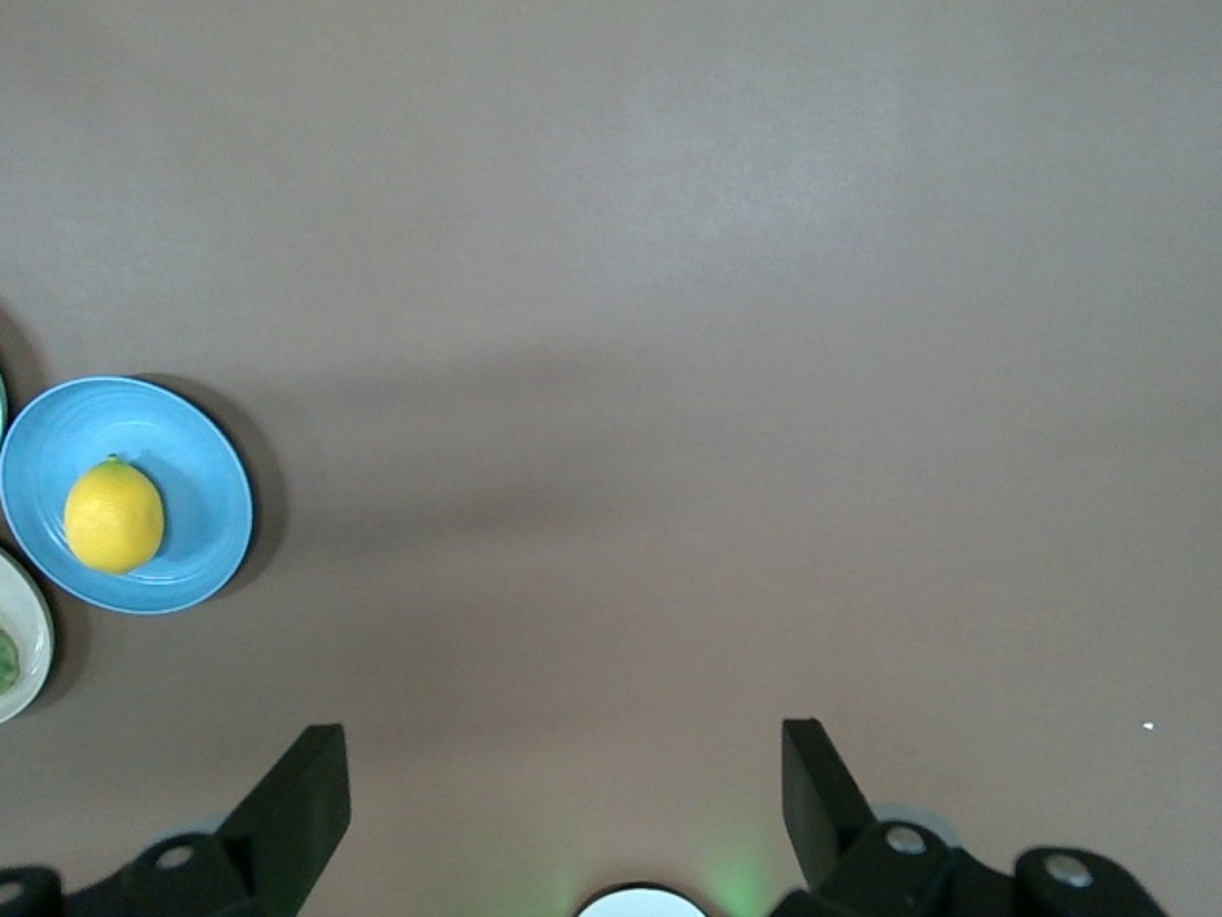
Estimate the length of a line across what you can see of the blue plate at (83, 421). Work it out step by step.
Physical size ≈ 19.8 cm
Opposite edges: (32, 401), (218, 587)
Size in the image = √((218 − 32)² + (587 − 401)²) = 263 px
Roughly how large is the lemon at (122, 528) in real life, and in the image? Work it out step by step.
Physical size ≈ 7.7 cm
Opposite edges: (76, 481), (151, 557)
Size in the image = √((151 − 76)² + (557 − 481)²) = 107 px
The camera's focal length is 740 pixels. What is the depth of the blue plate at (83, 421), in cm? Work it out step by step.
Depth = focal length × physical size / size in the image = 740 × 19.8 / 263 = 55.7 cm
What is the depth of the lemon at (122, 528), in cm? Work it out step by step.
Depth = focal length × physical size / size in the image = 740 × 7.7 / 107 = 53.3 cm
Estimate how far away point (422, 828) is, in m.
0.689
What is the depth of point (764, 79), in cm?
52.7
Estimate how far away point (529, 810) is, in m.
0.684
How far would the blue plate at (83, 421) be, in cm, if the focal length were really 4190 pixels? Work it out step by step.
Depth = focal length × physical size / size in the image = 4190 × 19.8 / 263 = 315.4 cm
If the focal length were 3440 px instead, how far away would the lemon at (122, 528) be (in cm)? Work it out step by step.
Depth = focal length × physical size / size in the image = 3440 × 7.7 / 107 = 247.6 cm
